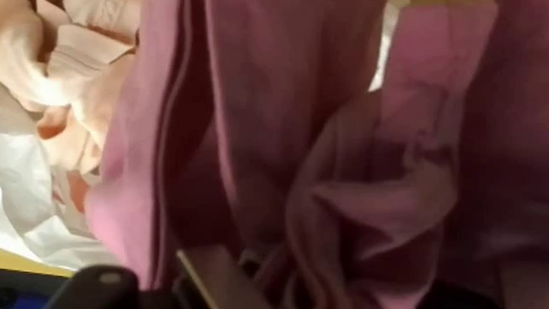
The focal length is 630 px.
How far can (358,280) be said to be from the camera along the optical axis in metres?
0.123

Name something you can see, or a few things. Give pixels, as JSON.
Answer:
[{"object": "cloth", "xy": [313, 10]}]

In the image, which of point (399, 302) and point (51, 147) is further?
point (51, 147)

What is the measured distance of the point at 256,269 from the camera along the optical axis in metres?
0.125

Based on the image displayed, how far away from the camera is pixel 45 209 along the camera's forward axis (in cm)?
38.2

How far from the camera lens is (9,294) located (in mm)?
4438

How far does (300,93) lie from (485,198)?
1.68 inches

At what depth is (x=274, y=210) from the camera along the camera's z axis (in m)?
0.130

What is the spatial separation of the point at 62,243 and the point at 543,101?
336 mm

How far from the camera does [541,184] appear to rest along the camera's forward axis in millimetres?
129

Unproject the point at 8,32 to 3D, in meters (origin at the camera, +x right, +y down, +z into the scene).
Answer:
(-0.148, -0.068, 0.335)

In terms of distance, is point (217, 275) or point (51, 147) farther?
point (51, 147)

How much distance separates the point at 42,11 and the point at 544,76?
295 mm

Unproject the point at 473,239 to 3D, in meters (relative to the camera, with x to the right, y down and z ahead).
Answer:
(0.040, 0.017, 0.135)

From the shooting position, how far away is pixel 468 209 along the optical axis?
5.31 inches

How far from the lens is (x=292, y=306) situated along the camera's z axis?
0.114 metres

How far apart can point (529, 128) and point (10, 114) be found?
0.302 m

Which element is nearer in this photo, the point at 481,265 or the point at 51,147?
the point at 481,265
